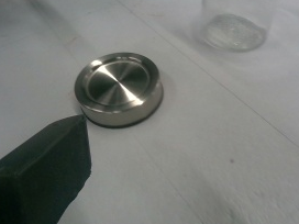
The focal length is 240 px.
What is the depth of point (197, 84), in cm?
22.4
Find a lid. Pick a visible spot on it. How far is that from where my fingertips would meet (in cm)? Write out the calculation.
Where the fingertips would meet: pixel (204, 122), depth ~ 11.2 cm
Lid: pixel (119, 88), depth ~ 19.7 cm
Forward = object depth - fingertip depth = 19.7 - 11.2 = 8.5 cm
Right of the fingertips ~ -6.3 cm
Down from the fingertips ~ -2.3 cm
Distance = sqrt(forward**2 + right**2 + down**2) = sqrt(8.5**2 + (-6.3)**2 + (-2.3)**2) = 10.8 cm
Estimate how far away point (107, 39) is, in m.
0.268
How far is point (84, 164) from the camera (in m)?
0.081
